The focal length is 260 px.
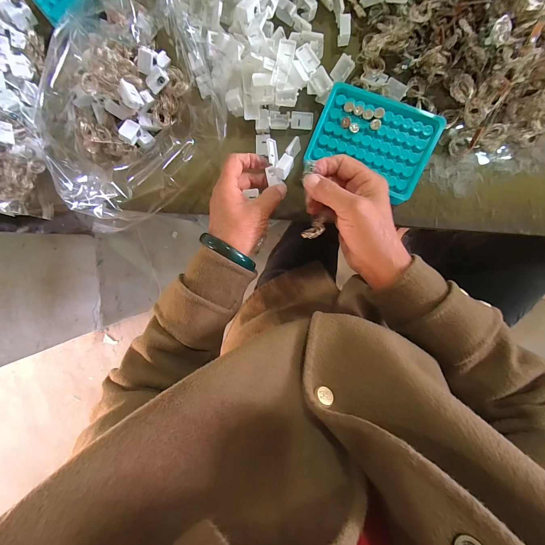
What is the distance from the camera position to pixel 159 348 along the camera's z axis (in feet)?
0.901

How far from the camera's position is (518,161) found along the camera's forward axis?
11.60 inches

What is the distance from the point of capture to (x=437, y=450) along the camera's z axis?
0.522 feet

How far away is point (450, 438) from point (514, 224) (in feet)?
0.910

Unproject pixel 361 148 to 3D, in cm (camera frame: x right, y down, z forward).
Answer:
(10.3, -14.5, 30.2)

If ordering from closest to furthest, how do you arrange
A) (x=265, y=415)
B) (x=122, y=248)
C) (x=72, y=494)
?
1. (x=72, y=494)
2. (x=265, y=415)
3. (x=122, y=248)

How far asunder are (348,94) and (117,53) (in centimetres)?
28.4

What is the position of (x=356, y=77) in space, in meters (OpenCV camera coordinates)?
(0.101, -0.236, 0.313)

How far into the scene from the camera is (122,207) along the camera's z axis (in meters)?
0.288

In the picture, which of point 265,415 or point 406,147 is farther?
point 406,147

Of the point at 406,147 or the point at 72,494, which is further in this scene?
the point at 406,147

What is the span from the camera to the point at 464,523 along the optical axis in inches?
4.24

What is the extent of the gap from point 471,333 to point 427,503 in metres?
0.165

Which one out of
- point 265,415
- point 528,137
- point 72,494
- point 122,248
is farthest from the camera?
point 122,248

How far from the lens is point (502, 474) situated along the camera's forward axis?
0.454 feet

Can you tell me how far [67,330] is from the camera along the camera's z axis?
1035mm

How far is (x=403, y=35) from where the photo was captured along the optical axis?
0.282m

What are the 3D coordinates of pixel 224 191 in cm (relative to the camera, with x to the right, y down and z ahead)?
(-5.2, -8.7, 27.9)

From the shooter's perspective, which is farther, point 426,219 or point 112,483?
point 426,219

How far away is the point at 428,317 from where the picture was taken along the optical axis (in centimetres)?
23.9

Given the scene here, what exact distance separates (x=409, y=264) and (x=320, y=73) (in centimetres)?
24.6

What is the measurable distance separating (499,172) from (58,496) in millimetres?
474

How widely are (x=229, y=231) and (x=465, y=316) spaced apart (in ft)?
0.773
